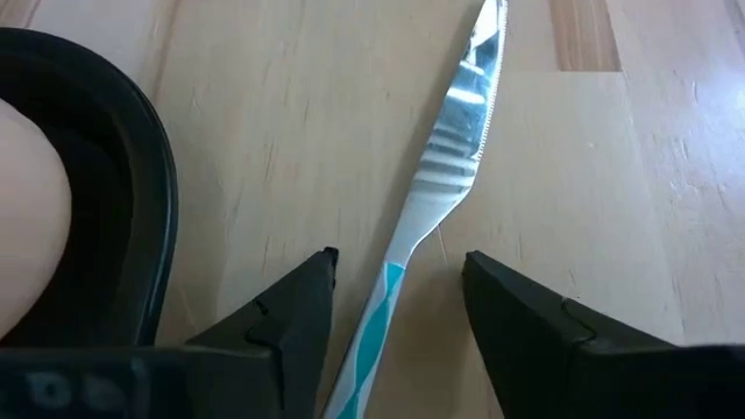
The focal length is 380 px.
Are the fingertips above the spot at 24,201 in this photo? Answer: no
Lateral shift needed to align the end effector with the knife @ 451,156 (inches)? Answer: 0.5 in to the right
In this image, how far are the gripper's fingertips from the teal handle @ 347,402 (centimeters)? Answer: 3.8 cm
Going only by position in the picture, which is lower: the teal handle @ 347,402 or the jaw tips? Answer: the teal handle @ 347,402
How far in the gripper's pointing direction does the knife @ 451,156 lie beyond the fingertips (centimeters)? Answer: 0.7 cm
